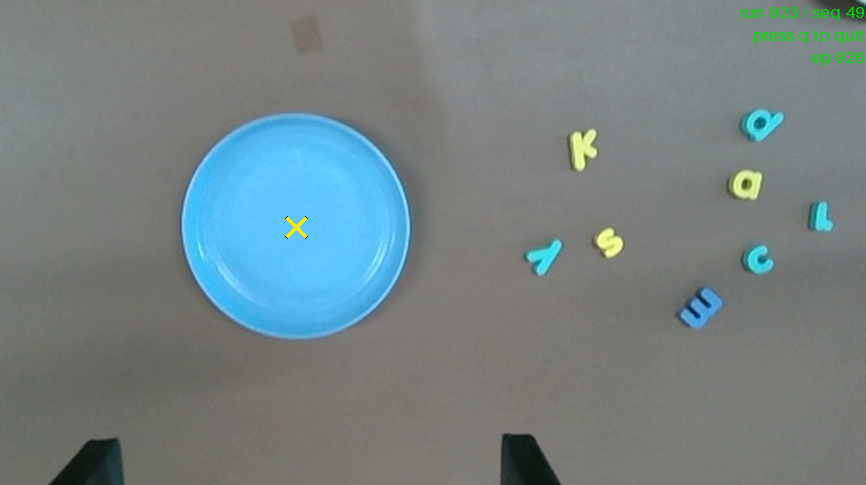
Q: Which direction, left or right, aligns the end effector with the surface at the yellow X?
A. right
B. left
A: B. left
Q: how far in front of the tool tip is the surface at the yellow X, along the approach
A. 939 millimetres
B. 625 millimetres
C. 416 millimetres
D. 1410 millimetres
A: C. 416 millimetres
